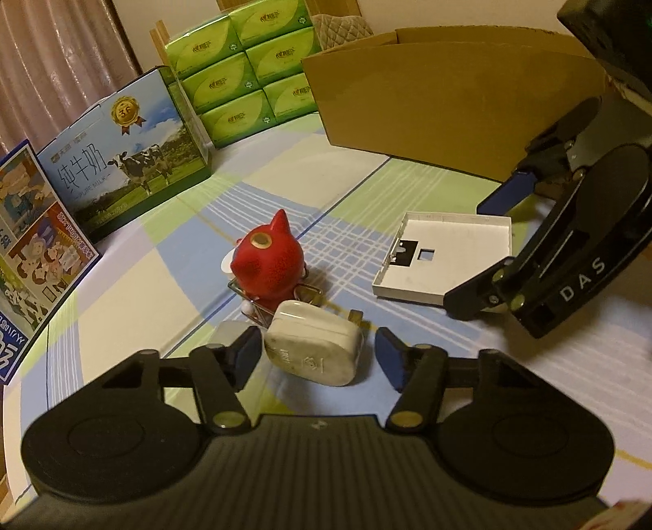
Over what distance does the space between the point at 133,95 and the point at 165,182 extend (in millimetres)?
152

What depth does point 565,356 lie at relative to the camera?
0.121 meters

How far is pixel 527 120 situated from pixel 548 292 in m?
0.172

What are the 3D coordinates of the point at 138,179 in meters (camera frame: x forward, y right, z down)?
(0.409, -0.284, -0.125)

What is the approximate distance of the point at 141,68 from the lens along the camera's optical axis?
0.976m

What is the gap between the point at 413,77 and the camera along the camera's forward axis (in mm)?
231

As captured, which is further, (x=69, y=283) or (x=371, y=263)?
(x=69, y=283)

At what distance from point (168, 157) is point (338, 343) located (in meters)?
0.410

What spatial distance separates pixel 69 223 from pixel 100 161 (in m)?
0.109

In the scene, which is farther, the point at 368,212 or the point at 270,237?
the point at 368,212

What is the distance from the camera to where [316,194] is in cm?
31.6

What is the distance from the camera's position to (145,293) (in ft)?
0.929

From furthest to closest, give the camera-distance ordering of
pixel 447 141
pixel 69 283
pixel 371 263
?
pixel 69 283 → pixel 447 141 → pixel 371 263

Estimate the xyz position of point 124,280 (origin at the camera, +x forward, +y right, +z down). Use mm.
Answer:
(314, -235, 27)

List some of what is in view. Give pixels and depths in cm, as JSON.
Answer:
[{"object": "red figurine", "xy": [267, 264], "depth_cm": 17.1}, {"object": "plug", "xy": [313, 346], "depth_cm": 14.2}]

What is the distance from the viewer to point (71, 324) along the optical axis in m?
0.287

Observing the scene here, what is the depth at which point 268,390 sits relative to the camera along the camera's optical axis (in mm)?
172

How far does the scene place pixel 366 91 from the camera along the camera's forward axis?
0.937 feet
